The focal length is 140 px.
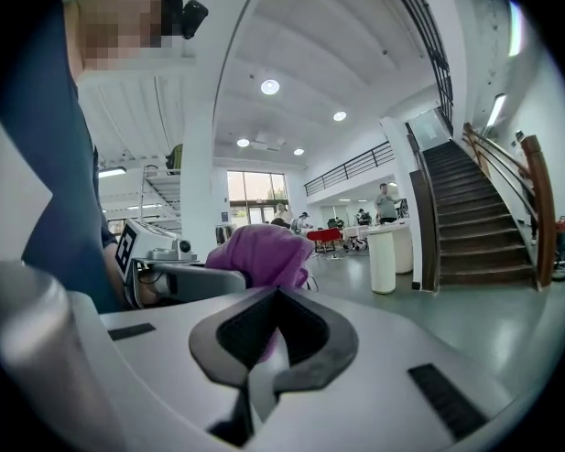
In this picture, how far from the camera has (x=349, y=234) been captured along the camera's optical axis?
4.190 m

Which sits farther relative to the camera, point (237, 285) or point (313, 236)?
point (313, 236)

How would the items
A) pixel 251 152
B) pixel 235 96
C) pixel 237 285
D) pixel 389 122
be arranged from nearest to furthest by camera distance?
pixel 237 285
pixel 389 122
pixel 235 96
pixel 251 152

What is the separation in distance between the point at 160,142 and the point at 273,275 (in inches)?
112.34

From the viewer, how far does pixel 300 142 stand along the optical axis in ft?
19.862

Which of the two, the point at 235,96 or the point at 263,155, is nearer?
the point at 235,96

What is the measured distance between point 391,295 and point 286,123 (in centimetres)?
621.4

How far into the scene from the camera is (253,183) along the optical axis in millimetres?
7111

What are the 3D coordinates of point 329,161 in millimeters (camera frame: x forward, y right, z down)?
(6521, 2422, -3320)

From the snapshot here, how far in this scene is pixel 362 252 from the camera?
3372 mm

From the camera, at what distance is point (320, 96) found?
360.3 centimetres

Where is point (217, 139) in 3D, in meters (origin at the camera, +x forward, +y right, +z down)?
(5.174, -2.897, -3.840)

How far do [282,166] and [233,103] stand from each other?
4.262m

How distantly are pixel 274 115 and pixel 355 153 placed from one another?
3780mm

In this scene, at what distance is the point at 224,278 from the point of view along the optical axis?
0.120 m

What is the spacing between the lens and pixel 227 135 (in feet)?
16.618

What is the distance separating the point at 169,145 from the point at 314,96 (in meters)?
4.722

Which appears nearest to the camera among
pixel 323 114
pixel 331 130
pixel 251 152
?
pixel 323 114

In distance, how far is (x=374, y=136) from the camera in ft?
14.390

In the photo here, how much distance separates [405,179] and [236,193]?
660.7 centimetres

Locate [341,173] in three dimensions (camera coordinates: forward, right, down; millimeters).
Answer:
(5981, 2773, -2468)

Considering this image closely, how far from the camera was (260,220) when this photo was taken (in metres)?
7.137
